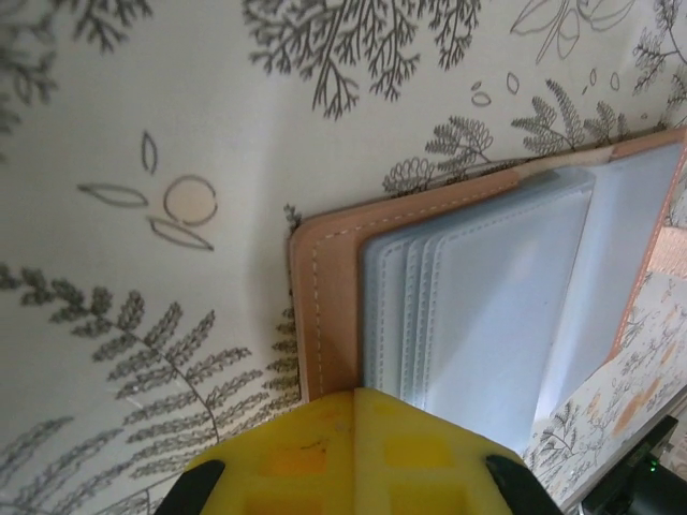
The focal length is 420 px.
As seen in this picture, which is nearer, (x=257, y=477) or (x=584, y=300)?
(x=257, y=477)

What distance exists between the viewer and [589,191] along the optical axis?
0.112m

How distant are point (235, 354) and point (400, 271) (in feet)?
0.109

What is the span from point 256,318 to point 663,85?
0.150 meters

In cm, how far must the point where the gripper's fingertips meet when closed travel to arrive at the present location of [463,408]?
3.5

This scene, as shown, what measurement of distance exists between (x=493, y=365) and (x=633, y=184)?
7.6 centimetres

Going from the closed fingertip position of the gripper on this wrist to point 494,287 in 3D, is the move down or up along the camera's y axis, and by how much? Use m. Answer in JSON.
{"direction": "up", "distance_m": 0.028}

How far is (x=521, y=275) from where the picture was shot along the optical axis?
0.340ft

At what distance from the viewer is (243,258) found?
67 mm

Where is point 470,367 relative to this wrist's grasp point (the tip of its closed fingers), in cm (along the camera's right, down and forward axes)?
(2.9, -0.7, 1.1)

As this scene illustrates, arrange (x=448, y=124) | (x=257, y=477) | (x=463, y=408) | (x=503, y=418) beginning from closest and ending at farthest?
(x=257, y=477), (x=448, y=124), (x=463, y=408), (x=503, y=418)

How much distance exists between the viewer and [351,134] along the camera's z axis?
71mm

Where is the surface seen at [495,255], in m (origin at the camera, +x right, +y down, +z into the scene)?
(0.033, -0.001, 0.093)

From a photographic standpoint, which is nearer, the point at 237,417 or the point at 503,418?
the point at 237,417

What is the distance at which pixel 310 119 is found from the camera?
65 mm

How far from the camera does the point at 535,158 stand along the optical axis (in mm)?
106

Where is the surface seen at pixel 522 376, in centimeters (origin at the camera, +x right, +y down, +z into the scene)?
(5.4, 3.6, 12.7)

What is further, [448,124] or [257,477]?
[448,124]

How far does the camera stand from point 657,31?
119 millimetres

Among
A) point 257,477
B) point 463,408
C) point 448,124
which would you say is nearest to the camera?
point 257,477

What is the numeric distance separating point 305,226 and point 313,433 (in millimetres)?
36

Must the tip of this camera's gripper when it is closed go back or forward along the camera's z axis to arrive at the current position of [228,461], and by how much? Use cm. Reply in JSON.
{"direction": "back", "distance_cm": 3.0}

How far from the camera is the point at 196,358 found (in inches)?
2.73

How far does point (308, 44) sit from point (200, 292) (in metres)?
0.041

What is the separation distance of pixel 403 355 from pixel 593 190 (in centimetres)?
7.5

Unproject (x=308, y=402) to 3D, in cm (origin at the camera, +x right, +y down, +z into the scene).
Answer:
(-0.8, 3.0, 8.5)

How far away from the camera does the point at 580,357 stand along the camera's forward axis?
157mm
